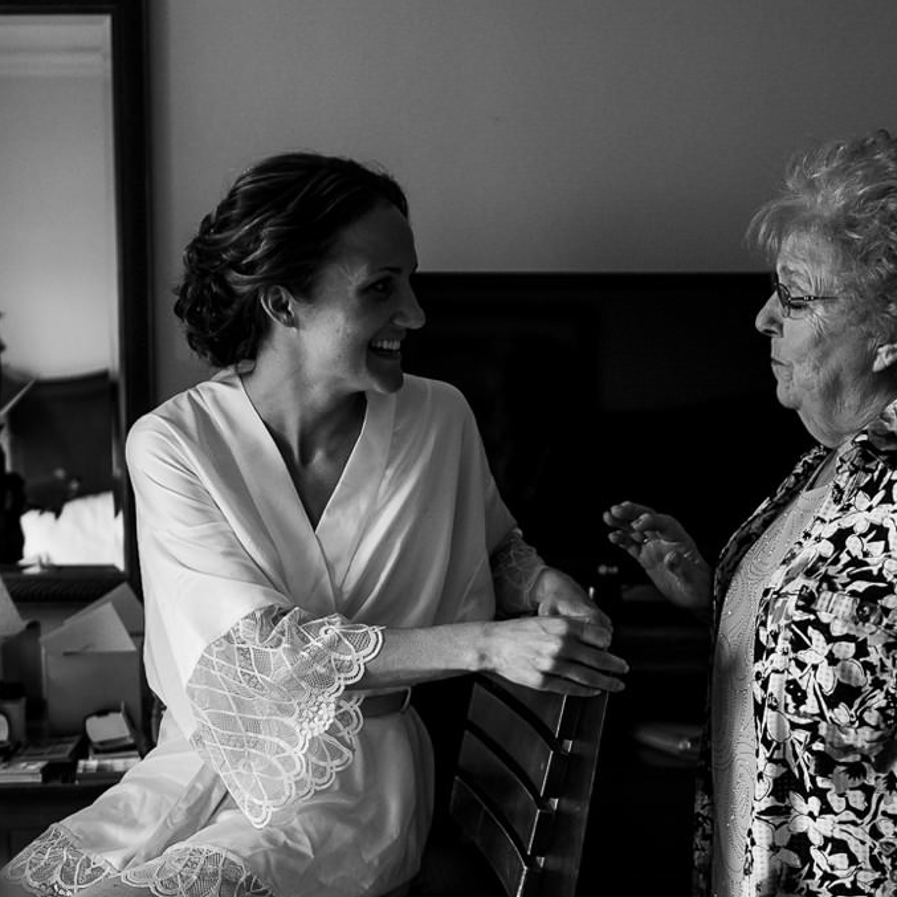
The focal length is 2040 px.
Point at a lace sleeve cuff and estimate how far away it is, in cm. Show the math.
Position in the image: (280, 704)
Opposite edges: (237, 804), (316, 618)
Span in the image = √((316 - 237)² + (804 - 618)²) = 202 px
Physical span ≈ 18.6 cm
Depth = focal length · physical span / span in the image = 2040 · 18.6 / 202 = 187.8 cm
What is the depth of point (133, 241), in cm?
274.7
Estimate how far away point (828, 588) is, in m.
1.592
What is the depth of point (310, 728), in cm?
186.7
